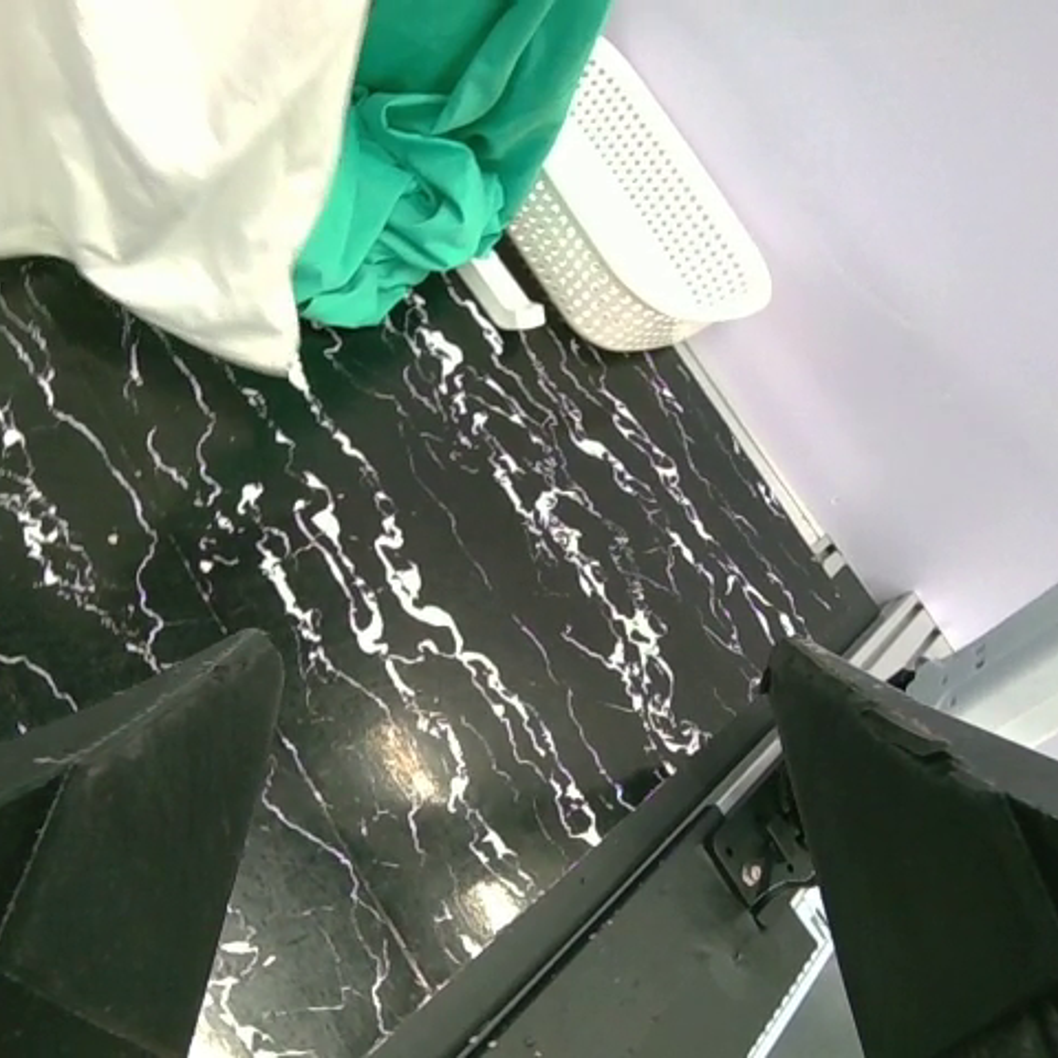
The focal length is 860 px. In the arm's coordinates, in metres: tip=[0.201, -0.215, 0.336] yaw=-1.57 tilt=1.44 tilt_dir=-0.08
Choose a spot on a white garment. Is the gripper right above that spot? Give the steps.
White garment: pixel (146, 142)
Spot straight below the gripper: (149, 898)
Gap right in the image: about -0.099 m
Gap up in the image: about 0.280 m
Image right, in the arm's axes = (cos(yaw), sin(yaw)) = (cos(-1.57), sin(-1.57)) = (0.001, -1.000)
Image up, in the arm's axes = (-sin(yaw), cos(yaw)) = (1.000, 0.001)
Move = gap right * image right + gap up * image up = -0.099 * (0.001, -1.000) + 0.280 * (1.000, 0.001) = (0.280, 0.099) m
Target = tip + move = (0.201, -0.215) + (0.280, 0.099) = (0.481, -0.116) m
Length of the move = sqrt(0.280^2 + 0.099^2) = 0.297 m
Lined up (within 0.02 m)? 0.297 >= 0.02, so no
